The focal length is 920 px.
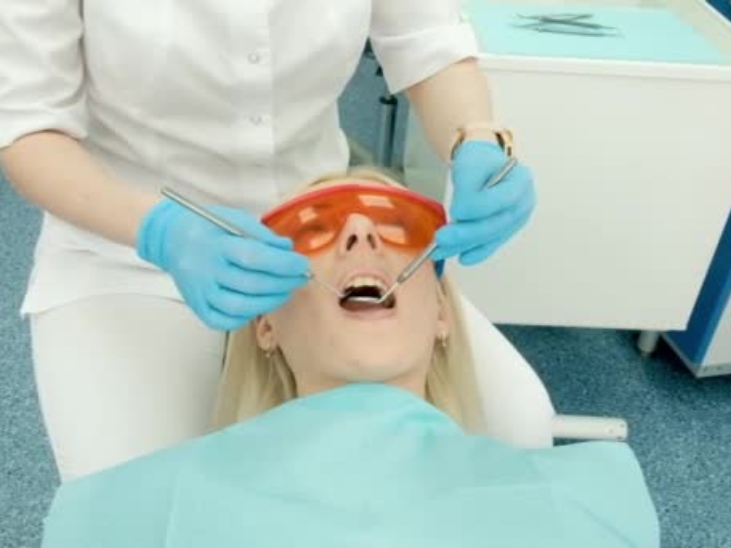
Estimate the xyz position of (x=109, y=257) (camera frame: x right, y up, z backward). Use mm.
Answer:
(-307, 20, -1091)

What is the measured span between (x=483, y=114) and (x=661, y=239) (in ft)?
2.08

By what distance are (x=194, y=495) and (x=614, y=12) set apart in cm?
125

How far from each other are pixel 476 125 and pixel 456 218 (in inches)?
6.1

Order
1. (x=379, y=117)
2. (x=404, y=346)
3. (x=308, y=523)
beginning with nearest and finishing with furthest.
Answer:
(x=308, y=523) < (x=404, y=346) < (x=379, y=117)

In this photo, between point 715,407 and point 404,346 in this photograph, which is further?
point 715,407

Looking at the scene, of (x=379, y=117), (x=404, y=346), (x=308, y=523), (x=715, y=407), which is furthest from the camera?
(x=379, y=117)

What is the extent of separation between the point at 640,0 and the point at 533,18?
37 centimetres

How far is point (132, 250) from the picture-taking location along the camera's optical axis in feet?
3.59

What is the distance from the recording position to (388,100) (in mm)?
2218

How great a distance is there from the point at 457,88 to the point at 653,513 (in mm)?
568

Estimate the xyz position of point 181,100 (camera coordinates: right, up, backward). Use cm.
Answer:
(-21, 20, -103)

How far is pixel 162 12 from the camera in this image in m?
0.97

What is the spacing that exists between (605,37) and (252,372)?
34.8 inches

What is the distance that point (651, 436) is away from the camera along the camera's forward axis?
186 centimetres

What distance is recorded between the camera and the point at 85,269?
109cm

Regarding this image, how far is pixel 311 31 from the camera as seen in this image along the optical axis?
105cm

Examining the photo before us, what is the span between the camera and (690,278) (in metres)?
1.71

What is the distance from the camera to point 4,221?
2371 mm

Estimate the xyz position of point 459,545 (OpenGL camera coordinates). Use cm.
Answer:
(8, -24, -81)

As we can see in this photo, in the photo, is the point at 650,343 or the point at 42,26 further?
the point at 650,343

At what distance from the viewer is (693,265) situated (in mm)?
1698

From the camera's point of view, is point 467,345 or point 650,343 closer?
point 467,345
